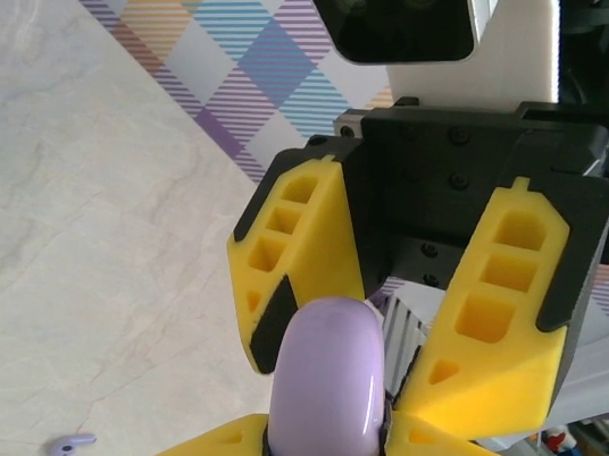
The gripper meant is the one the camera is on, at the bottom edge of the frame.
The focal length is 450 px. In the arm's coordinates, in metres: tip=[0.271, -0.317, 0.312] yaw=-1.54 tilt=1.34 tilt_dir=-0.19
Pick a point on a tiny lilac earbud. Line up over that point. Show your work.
Tiny lilac earbud: at (71, 446)
Where the gripper would land: below the image
Error right in the image ≈ 0.011 m
Error up in the image ≈ 0.101 m
Image right, in the arm's axes = (cos(yaw), sin(yaw)) = (cos(-1.54), sin(-1.54)) = (0.031, -1.000)
Image up, in the arm's axes = (-sin(yaw), cos(yaw)) = (1.000, 0.031)
Move = error right × image right + error up × image up = 0.011 × (0.031, -1.000) + 0.101 × (1.000, 0.031) = (0.101, -0.008) m
New position = tip + move = (0.271, -0.317) + (0.101, -0.008) = (0.372, -0.325) m
Distance to move = √(0.101² + (-0.008)²) = 0.101 m
Lined up before the move (within 0.02 m)? 0.101 ≥ 0.02, so no
